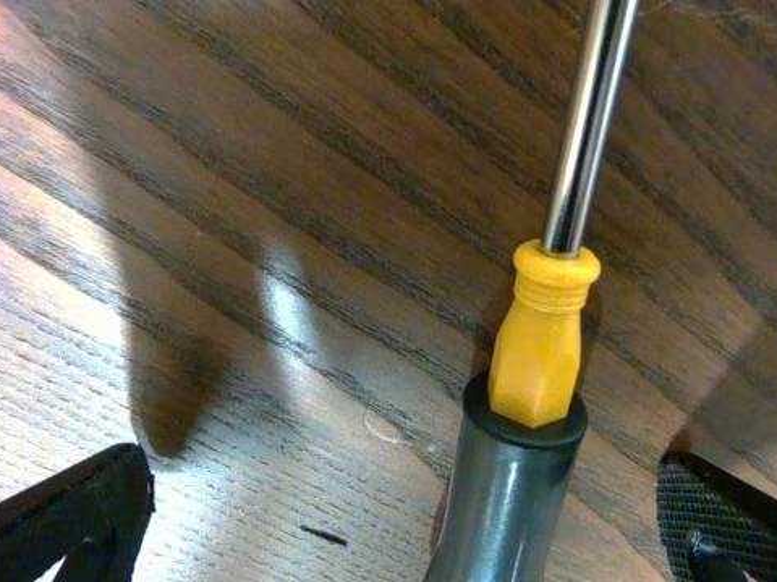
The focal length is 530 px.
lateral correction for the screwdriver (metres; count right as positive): 0.017
